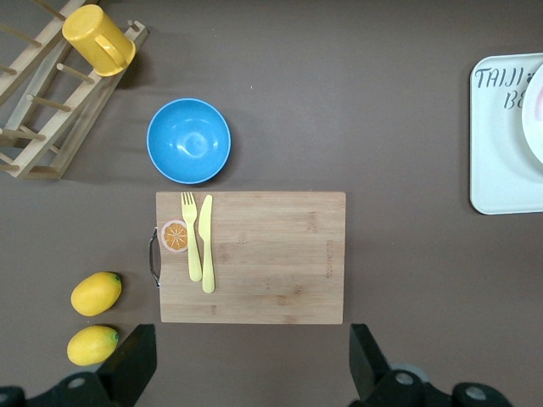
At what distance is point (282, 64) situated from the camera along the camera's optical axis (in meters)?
0.558

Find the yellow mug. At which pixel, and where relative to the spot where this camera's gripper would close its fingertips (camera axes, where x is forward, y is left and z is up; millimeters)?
[98,40], offset (286, 232, 293)

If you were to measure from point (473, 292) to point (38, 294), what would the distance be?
798mm

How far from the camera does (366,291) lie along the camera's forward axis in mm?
593

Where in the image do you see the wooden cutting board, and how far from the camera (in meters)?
(271,254), 0.575 meters

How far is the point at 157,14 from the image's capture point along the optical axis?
0.554m

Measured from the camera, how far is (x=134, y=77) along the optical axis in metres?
0.565

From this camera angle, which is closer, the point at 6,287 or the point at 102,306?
the point at 102,306

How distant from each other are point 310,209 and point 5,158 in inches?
19.37

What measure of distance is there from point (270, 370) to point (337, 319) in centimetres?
16.1

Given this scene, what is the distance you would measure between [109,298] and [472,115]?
696mm

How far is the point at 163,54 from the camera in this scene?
560 mm

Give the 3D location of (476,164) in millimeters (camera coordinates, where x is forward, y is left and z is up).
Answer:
(565, -350, 73)

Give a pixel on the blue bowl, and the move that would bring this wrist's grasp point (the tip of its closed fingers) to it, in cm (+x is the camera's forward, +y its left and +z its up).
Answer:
[188,140], offset (39.6, 13.5, 17.6)

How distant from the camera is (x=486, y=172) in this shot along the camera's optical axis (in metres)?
0.566

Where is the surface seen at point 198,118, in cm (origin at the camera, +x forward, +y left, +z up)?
(54.8, 12.5, 14.8)

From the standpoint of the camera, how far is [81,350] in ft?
1.820

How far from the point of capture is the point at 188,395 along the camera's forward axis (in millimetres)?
619

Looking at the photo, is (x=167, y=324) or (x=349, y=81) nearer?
(x=349, y=81)
